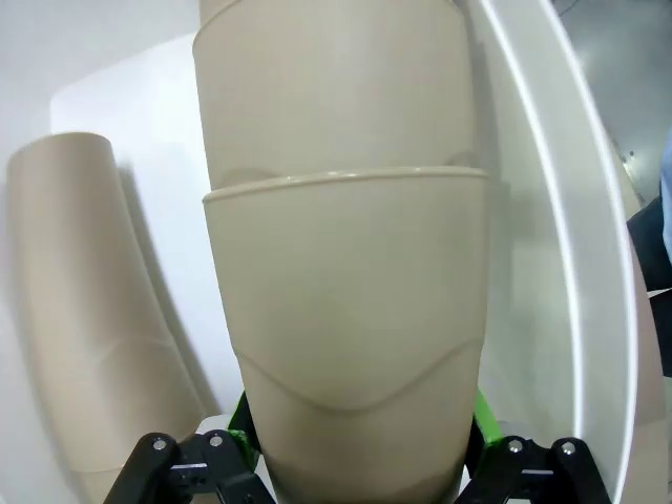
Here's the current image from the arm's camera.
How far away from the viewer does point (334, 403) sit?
71 millimetres
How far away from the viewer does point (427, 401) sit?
73 millimetres
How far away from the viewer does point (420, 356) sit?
69 millimetres
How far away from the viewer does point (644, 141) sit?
1378 millimetres
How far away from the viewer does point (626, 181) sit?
1319 millimetres
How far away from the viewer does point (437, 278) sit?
67 millimetres
